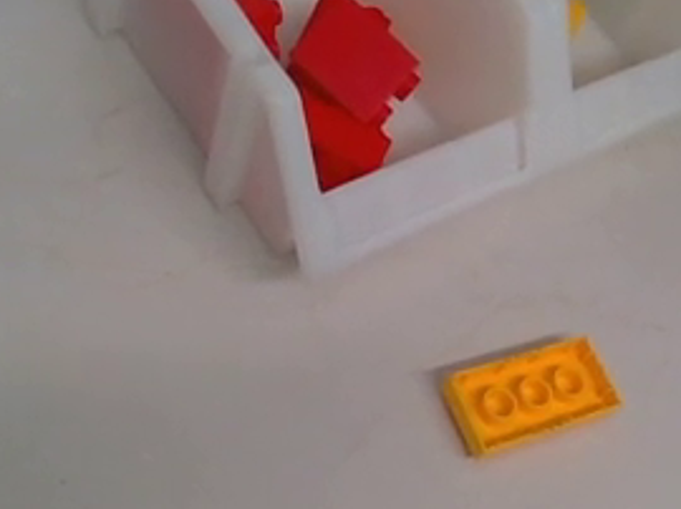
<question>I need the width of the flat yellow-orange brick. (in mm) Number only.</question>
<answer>33</answer>
